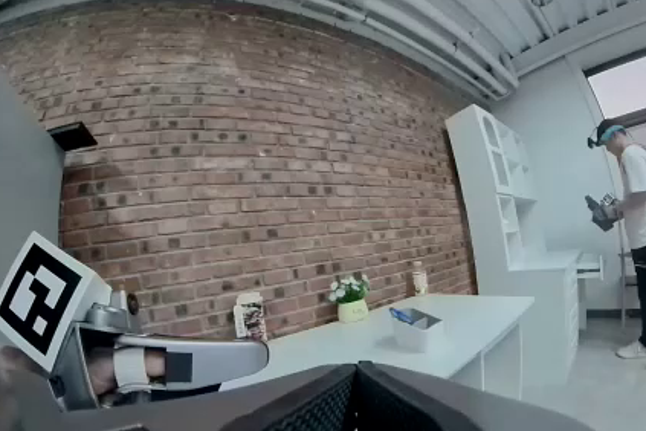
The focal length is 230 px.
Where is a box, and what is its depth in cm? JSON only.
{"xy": [423, 335], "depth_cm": 51.8}
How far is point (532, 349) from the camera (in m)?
1.189
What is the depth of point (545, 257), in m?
1.509
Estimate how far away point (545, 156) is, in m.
1.927
